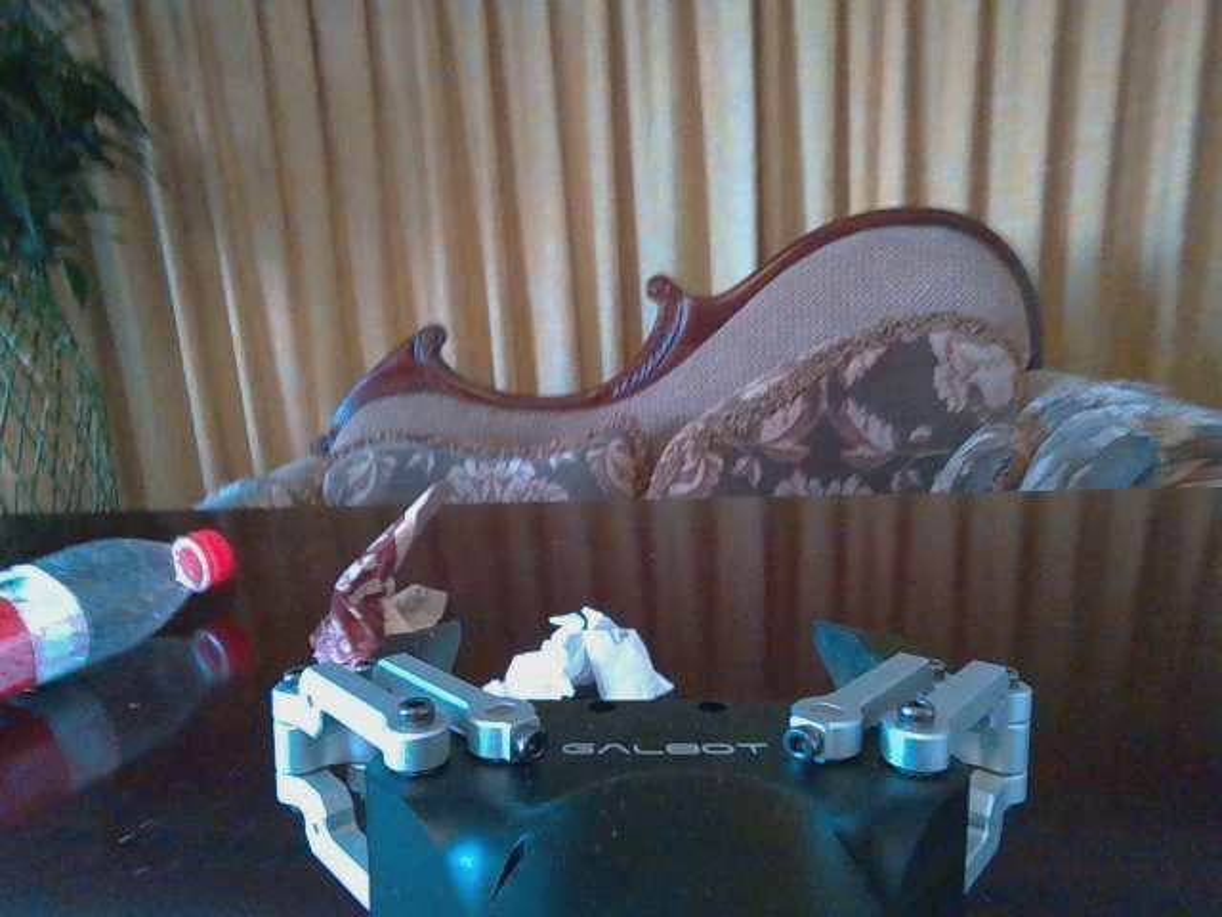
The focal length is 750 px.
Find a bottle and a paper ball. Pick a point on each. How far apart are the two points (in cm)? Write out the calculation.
Bottle: at (86, 604), depth ≈ 35.2 cm
Paper ball: at (583, 656), depth ≈ 31.4 cm
Offset in the image plane ≈ 23.7 cm
Depth offset = 35.2 - 31.4 = 3.8 cm
Total distance = sqrt(offset in the image plane^2 + depth offset^2) = sqrt(23.7^2 + 3.8^2) = 24.0 cm
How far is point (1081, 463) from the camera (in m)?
0.886
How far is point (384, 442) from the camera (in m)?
1.620
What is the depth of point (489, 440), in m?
1.676
